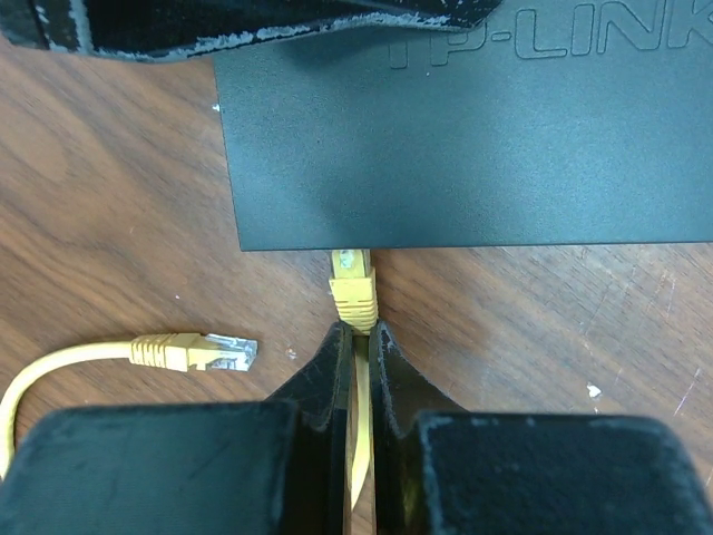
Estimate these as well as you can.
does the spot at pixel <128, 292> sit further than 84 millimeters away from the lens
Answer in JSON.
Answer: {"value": true}
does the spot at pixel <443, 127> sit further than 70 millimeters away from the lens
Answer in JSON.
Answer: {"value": true}
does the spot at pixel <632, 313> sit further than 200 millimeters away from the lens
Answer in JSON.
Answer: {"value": false}
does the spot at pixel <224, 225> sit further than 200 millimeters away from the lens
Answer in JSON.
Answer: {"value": false}
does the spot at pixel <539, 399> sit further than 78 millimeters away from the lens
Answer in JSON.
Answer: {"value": true}
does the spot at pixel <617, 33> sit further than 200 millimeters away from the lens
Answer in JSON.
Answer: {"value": false}
